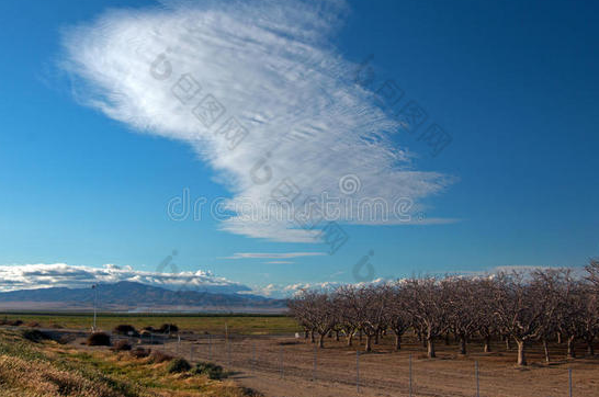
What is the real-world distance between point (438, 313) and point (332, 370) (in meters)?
12.7

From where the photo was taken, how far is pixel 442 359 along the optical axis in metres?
44.4

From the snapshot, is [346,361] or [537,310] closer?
[537,310]

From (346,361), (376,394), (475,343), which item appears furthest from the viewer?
(475,343)

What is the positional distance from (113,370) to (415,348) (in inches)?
1332

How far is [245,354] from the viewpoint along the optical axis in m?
52.0

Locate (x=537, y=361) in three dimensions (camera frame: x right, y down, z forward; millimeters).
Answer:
(20634, 14172, 41035)

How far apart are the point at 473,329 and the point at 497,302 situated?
9265 mm

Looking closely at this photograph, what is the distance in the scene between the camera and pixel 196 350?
185 ft

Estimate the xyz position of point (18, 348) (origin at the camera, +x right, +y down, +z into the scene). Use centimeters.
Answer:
(-1593, 849, 2652)

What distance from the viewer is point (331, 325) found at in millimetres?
61865

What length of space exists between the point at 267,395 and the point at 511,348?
37771 millimetres

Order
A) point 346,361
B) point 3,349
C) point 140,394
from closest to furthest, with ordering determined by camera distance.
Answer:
point 140,394, point 3,349, point 346,361

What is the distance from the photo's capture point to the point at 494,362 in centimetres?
4123

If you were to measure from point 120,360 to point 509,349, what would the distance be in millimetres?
40988

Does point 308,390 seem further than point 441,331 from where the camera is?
No

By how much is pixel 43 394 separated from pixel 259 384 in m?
22.1

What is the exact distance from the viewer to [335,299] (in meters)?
61.8

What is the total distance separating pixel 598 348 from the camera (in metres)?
51.6

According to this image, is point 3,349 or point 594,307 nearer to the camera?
point 3,349

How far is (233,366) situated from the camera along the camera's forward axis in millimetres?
40756

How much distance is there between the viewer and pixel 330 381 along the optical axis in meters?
32.2

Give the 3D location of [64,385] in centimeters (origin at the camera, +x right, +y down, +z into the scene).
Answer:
(-634, 505, 1264)
